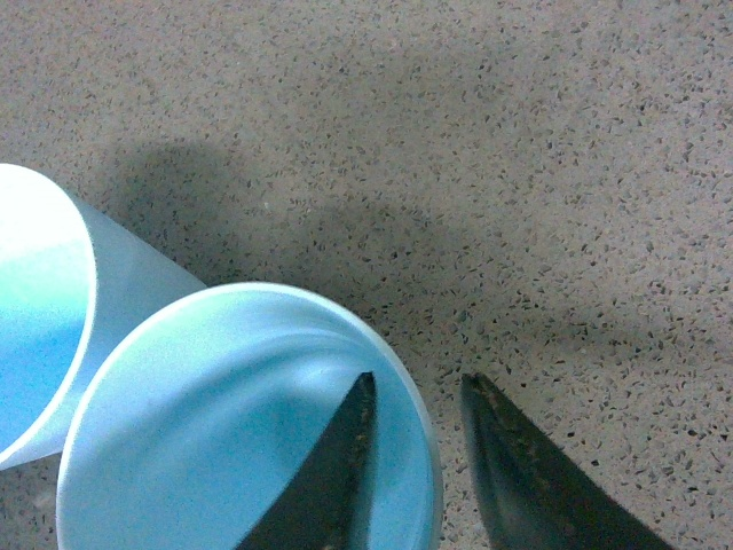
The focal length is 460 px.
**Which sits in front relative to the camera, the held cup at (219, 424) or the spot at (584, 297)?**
the held cup at (219, 424)

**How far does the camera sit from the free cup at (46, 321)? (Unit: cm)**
16.8cm

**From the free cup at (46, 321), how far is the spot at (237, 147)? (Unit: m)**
0.103m

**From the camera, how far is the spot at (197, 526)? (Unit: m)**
0.115m

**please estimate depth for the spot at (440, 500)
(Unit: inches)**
3.2in

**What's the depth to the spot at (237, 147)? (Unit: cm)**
20.3cm

